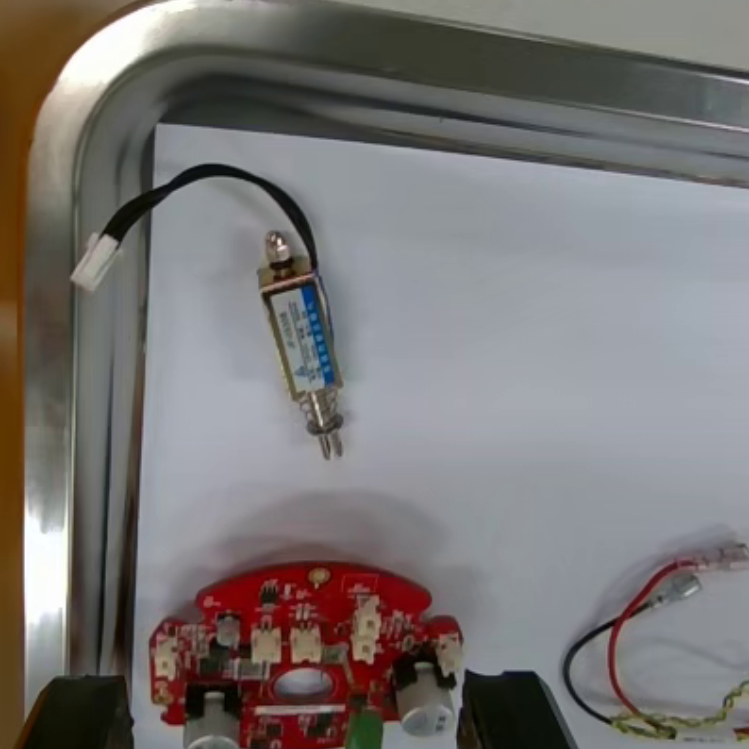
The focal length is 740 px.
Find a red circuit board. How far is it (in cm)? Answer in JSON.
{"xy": [338, 640], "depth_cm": 21.3}
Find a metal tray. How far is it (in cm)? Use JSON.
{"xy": [82, 380], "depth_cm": 16.2}
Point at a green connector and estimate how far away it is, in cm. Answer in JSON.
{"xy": [365, 736], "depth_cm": 22.8}
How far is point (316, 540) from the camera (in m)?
0.21
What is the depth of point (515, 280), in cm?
19.0
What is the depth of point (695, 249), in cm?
19.2
